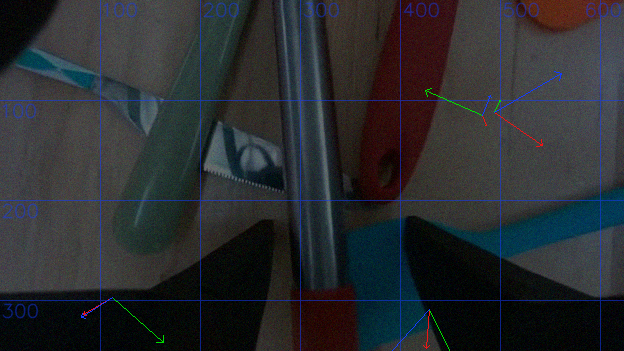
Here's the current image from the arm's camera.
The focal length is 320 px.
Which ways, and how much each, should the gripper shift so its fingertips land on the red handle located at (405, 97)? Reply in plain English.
Looks like 0.019 m to the right, 0.045 m up and 0.009 m forward.
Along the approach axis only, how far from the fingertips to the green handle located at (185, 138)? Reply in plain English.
Approximately 0.007 m.
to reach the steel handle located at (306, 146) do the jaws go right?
no
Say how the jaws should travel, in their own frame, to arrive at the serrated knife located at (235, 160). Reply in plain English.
The fingertips need to go 0.037 m to the left, 0.024 m up and 0.008 m forward.
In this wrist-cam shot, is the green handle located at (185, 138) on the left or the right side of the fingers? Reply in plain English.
My answer: left.
